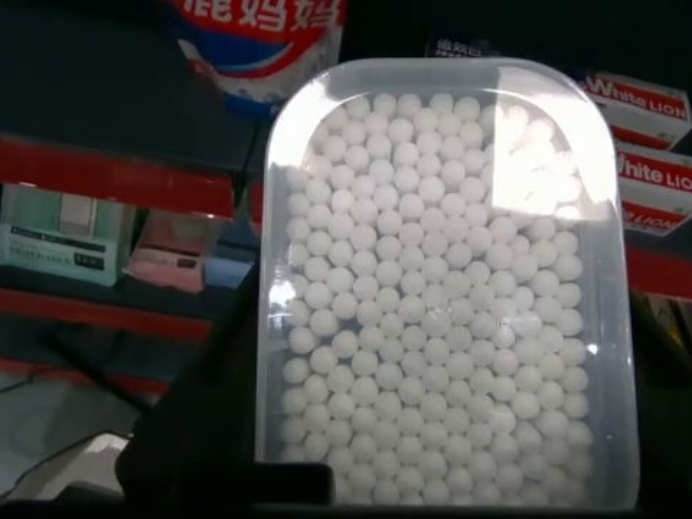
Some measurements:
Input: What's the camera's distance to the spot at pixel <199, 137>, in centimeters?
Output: Maybe 39.1 cm.
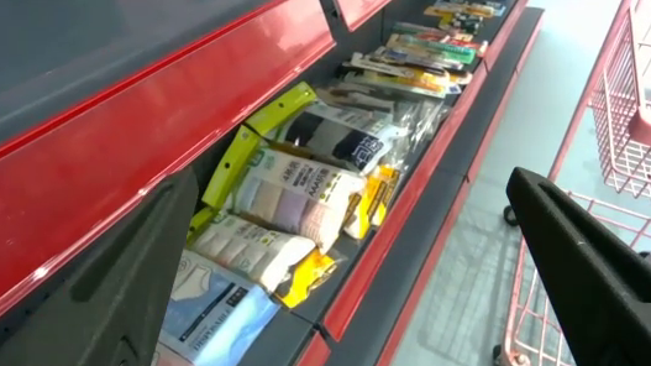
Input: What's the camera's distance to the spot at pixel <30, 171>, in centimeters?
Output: Maybe 12.8 cm.
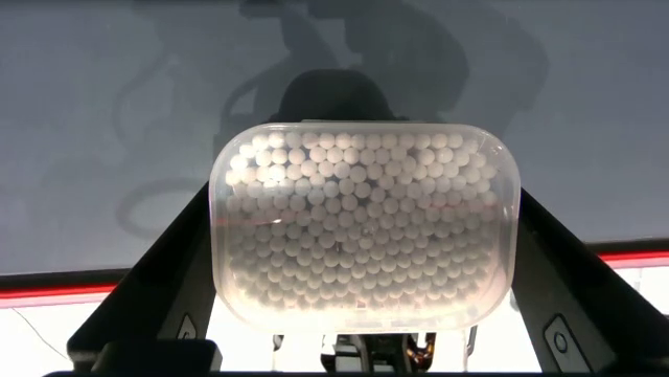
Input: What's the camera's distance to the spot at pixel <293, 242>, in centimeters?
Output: Maybe 10.6 cm.
